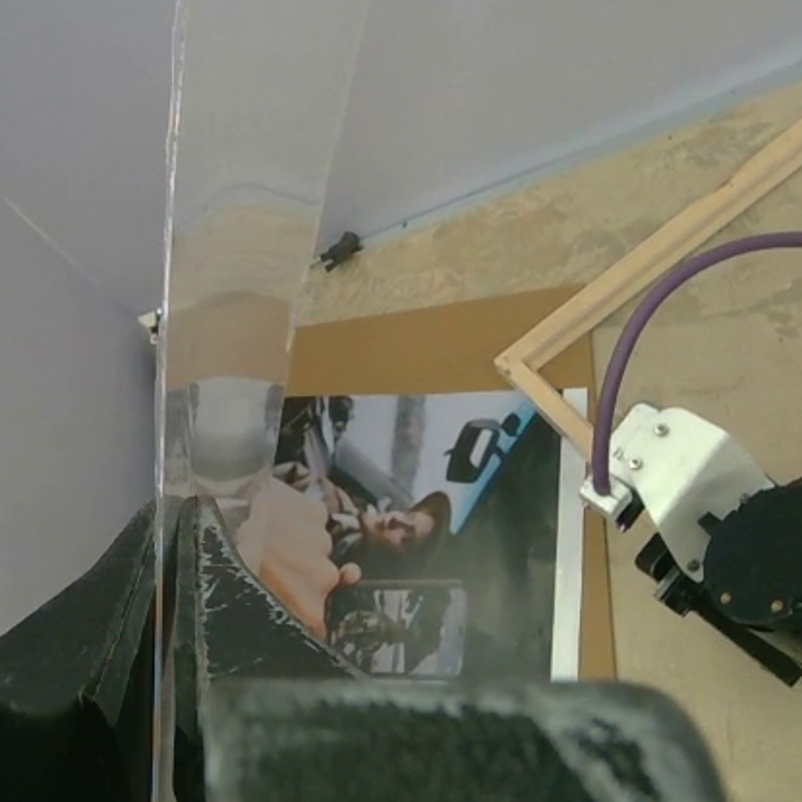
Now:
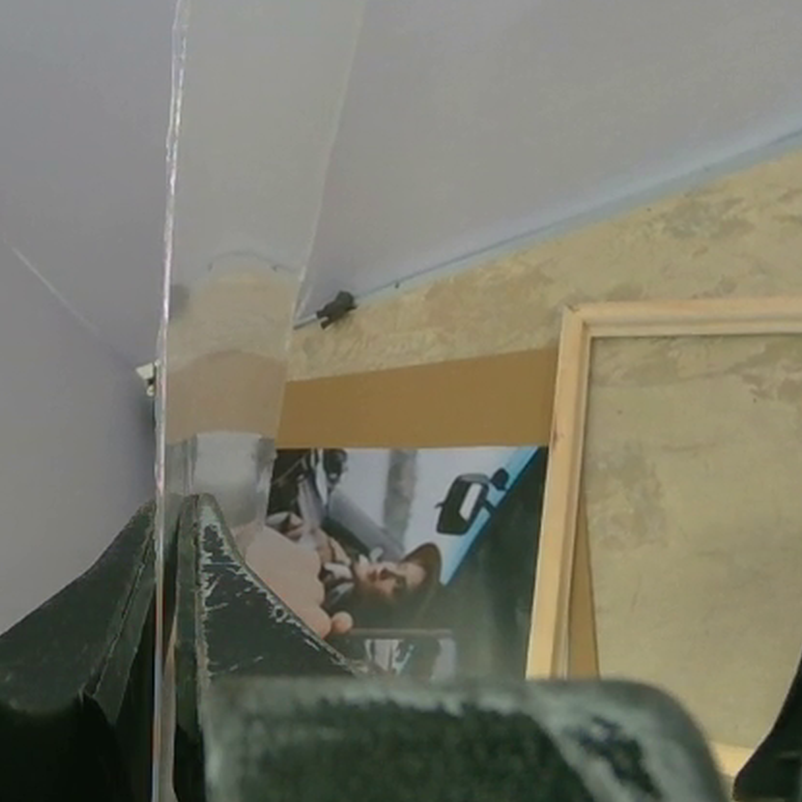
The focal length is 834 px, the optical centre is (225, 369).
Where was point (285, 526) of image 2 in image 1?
[291, 476]
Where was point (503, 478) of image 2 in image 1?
[514, 423]
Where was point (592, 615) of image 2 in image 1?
[606, 564]
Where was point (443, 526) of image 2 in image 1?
[453, 474]
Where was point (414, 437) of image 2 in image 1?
[422, 383]
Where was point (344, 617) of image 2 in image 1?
[352, 568]
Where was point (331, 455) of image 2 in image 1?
[337, 402]
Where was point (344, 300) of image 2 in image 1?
[350, 241]
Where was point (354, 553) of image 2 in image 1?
[362, 503]
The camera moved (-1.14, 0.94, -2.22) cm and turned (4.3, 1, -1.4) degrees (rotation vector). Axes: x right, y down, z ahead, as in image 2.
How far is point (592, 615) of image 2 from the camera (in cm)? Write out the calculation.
In image 1: (606, 564)
Lens distortion: small
With the camera's turn undone = (606, 564) rotated by (-4.3, -1, 1.4) degrees = (591, 639)
Shift in y = 639 - 615 = 24 px
Pixels from centre = 639 - 369 = 270 px
Depth = (focal length × move down - pixels from centre × move ahead) / shift = (834 × 0.94 - 270 × (-2.22)) / 24 = (783.96 - (-599.4)) / 24 = 1383.36 / 24 = 57.6 cm
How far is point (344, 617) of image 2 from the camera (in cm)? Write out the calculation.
In image 1: (352, 568)
Lens distortion: small
With the camera's turn undone = (352, 568) rotated by (-4.3, -1, 1.4) degrees = (334, 638)
Shift in y = 638 - 617 = 21 px
Pixels from centre = 638 - 369 = 269 px
Depth = (focal length × move down - pixels from centre × move ahead) / shift = (834 × 0.94 - 269 × (-2.22)) / 21 = (783.96 - (-597.18)) / 21 = 1381.14 / 21 = 65.8 cm
